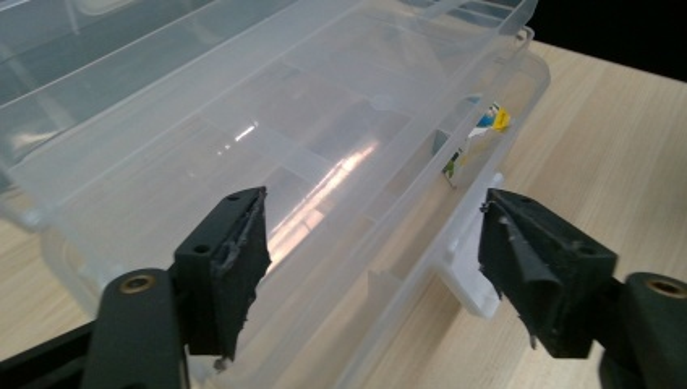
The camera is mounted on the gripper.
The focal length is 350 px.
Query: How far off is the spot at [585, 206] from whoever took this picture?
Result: 30.6 centimetres
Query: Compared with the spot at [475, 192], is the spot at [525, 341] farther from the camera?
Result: yes
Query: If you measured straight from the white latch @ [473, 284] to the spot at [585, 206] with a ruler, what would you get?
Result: 17.9 centimetres
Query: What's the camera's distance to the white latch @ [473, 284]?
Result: 20.0 centimetres
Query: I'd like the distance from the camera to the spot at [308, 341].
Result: 24.7 centimetres
